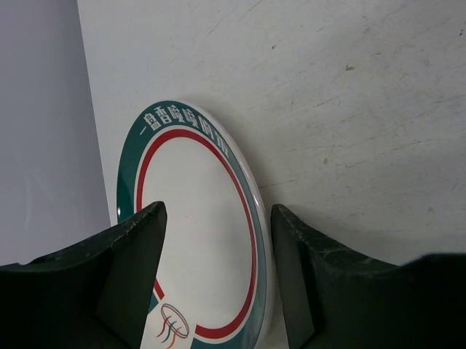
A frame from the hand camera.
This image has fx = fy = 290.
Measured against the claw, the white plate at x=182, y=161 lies left.
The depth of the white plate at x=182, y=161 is 8.8 in.
